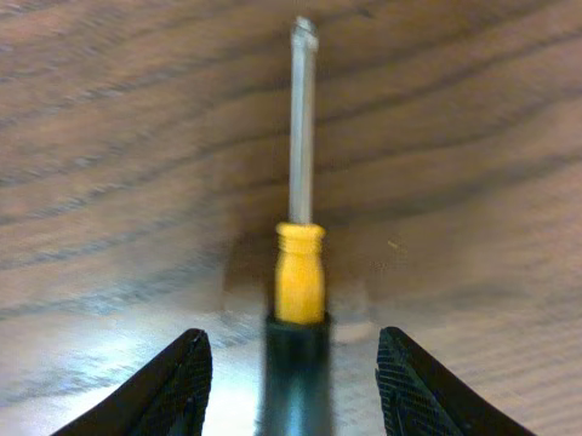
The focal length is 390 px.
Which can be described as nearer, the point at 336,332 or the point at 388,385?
the point at 388,385

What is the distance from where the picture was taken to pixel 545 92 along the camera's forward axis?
0.347 feet

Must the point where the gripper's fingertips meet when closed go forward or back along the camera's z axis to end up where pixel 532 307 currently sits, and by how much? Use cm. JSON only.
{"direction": "forward", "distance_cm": 1.8}

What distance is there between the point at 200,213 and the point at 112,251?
26mm

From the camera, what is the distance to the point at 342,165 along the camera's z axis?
4.17 inches

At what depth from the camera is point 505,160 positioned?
0.11 m

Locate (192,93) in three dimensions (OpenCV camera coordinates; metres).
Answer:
(-0.026, -0.033, 0.102)

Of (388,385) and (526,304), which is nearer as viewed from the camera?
(388,385)

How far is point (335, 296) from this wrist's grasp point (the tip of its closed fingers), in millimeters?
24

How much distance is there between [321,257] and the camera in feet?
0.36

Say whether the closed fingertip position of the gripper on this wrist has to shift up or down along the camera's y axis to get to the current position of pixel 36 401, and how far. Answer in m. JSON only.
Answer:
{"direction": "down", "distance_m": 0.018}

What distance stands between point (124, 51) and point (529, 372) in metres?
0.14

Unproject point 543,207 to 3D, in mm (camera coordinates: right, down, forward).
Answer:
(70, -3, 109)

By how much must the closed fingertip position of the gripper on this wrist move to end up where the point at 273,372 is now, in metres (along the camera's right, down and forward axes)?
(-0.004, 0.008, 0.013)

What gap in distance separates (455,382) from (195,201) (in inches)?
2.90

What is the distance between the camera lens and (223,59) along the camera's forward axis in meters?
0.10

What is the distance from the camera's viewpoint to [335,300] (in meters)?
0.11

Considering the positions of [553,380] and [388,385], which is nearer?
[388,385]

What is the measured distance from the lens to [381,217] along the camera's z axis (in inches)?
4.25

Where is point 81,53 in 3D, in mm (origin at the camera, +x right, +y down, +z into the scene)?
(-54, -42, 100)

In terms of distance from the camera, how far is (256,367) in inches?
4.38

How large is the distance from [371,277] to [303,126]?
0.149 ft

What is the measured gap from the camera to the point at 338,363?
11.2 centimetres

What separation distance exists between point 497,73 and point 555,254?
0.05 m

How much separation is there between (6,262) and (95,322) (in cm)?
2.9
